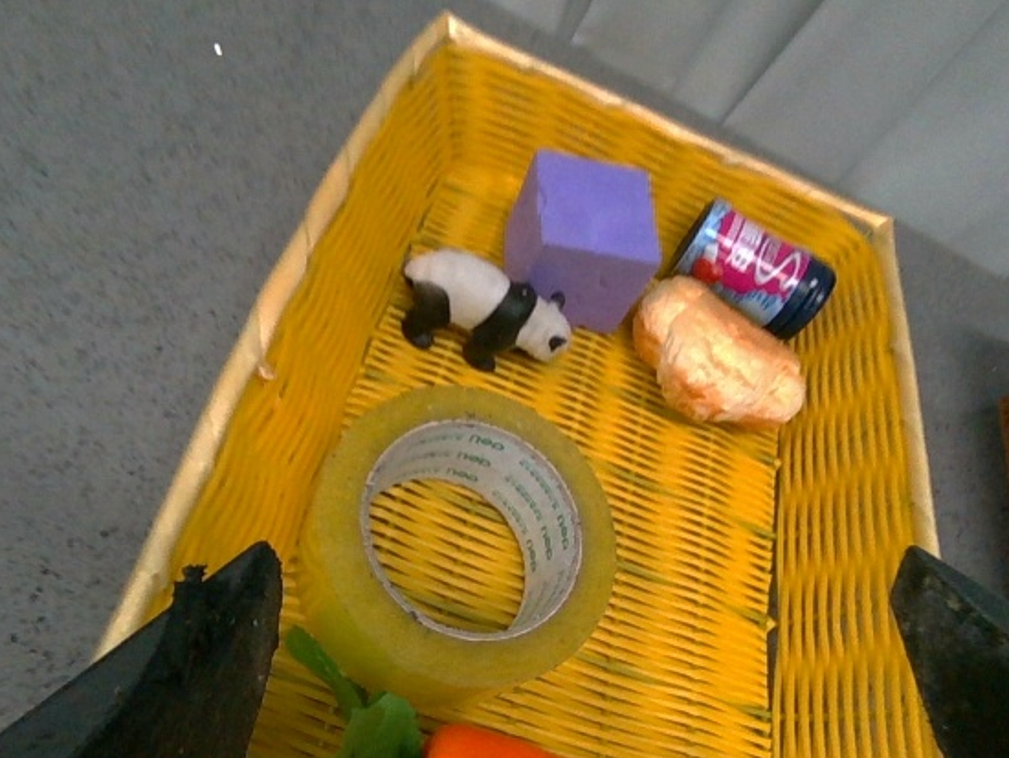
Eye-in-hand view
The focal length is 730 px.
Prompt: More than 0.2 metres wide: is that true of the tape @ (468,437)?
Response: Nope.

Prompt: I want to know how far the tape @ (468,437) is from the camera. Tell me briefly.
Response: The distance from the camera to the tape @ (468,437) is 0.276 metres.

